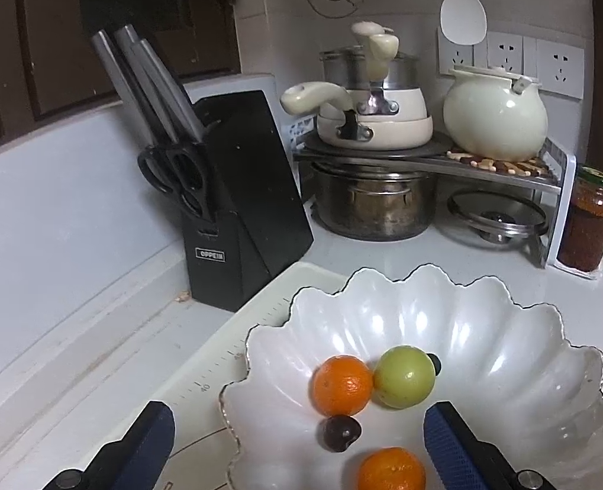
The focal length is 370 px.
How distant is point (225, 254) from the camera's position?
1.255 ft

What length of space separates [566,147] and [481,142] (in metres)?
0.21

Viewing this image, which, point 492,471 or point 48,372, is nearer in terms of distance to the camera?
point 492,471

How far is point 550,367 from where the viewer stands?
0.794ft

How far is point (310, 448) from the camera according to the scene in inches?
9.21

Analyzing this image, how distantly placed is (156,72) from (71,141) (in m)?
0.13

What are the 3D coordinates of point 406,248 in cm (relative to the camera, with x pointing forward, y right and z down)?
(51.7, 15.3, 0.2)

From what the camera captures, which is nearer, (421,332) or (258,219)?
(421,332)

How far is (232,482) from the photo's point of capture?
157 millimetres

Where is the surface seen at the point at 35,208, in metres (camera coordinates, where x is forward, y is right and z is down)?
(0.281, -0.253, -0.048)

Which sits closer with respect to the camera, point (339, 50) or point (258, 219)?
point (258, 219)

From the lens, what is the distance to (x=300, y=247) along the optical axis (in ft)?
1.60

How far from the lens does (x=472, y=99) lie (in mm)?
430

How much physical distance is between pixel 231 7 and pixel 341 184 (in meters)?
0.37

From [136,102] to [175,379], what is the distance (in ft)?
0.89

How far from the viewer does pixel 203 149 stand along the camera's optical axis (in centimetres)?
30.8

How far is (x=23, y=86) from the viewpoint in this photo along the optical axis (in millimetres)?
286

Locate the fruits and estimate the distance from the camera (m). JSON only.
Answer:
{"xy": [342, 384], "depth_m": 0.248}
